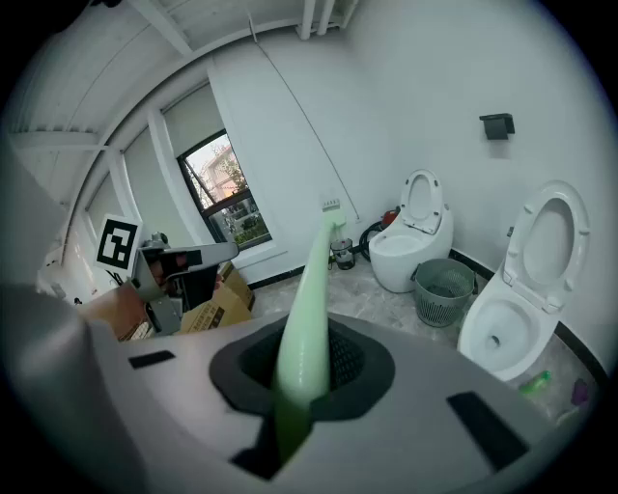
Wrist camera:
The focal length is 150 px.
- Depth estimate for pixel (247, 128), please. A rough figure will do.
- 113 centimeters.
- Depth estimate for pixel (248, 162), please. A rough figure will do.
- 125 centimeters.
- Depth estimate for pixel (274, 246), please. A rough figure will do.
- 156 centimeters.
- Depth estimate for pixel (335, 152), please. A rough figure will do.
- 129 centimeters.
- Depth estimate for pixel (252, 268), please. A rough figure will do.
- 163 centimeters.
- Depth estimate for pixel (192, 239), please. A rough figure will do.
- 144 centimeters.
